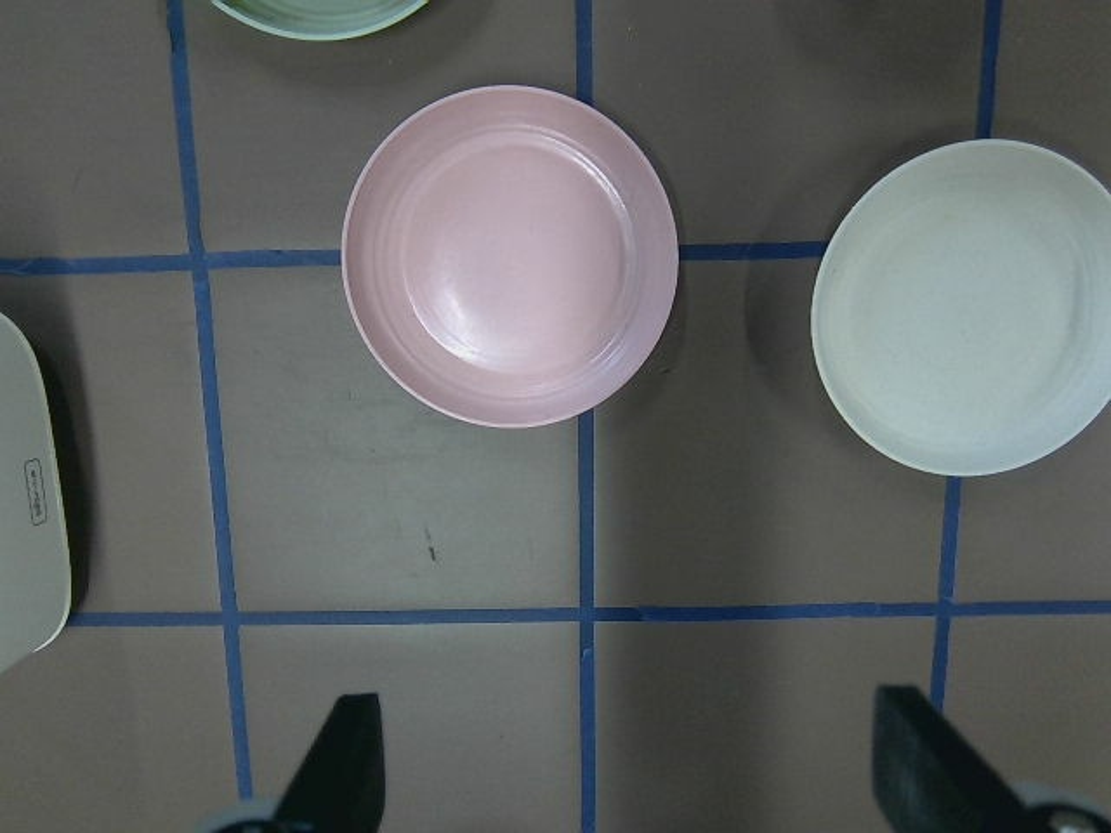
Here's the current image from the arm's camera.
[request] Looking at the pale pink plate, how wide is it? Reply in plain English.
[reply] It measures about 204 millimeters.
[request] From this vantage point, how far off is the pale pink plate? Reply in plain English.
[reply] About 505 millimeters from the camera.
